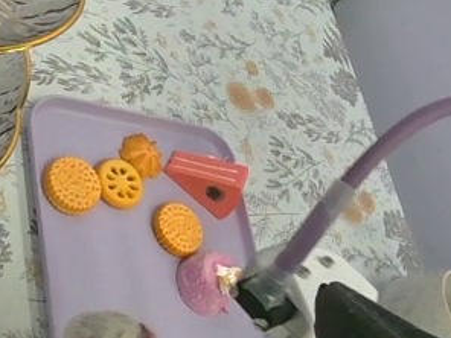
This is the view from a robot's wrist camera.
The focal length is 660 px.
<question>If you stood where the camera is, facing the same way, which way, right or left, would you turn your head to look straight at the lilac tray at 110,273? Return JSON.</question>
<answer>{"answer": "left"}</answer>
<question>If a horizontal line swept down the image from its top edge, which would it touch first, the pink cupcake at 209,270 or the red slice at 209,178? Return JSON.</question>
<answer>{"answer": "the red slice"}</answer>
